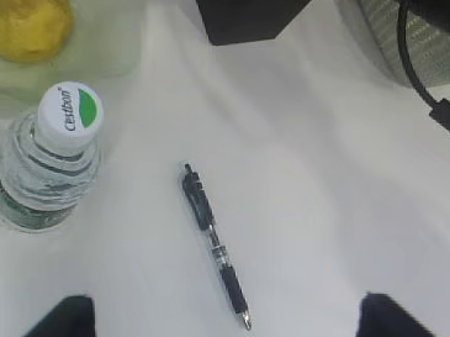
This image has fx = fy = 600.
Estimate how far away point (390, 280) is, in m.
0.572
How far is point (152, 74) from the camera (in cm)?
53.7
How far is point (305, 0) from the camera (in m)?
0.536
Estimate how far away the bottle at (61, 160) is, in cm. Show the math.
Actual size: about 5.6 cm
Edges: (4, 138), (97, 174)
Size in pixels = sqrt((97 - 4)^2 + (174 - 138)^2) = 100 px
Depth = focal length * actual size / size in pixels = 600 * 5.6 / 100 = 33.6 cm
